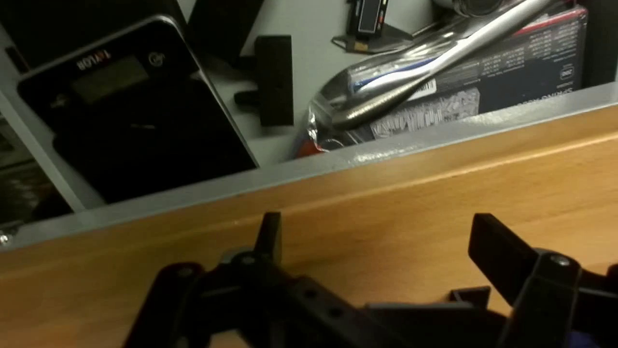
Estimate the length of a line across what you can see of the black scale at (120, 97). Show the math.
Actual size ≈ 15.5 cm
Edges: (67, 163), (209, 81)
Size in pixels = √((209 - 67)² + (163 - 81)²) = 164 px
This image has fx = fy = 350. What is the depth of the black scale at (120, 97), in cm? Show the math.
Depth = focal length × actual size / size in pixels = 350 × 15.5 / 164 = 33.1 cm
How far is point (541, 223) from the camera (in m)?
0.256
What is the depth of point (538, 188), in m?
0.240
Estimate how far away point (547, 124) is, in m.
0.251
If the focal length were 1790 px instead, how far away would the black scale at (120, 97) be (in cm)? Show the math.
Depth = focal length × actual size / size in pixels = 1790 × 15.5 / 164 = 169.2 cm
